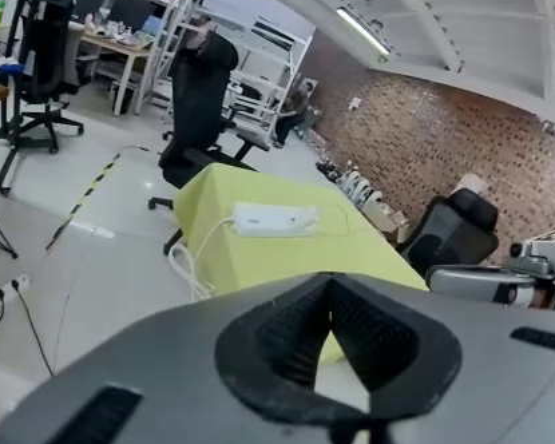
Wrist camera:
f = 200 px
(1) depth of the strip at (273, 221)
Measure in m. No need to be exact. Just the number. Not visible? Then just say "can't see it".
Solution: 0.5
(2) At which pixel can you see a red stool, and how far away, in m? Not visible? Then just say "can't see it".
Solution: can't see it
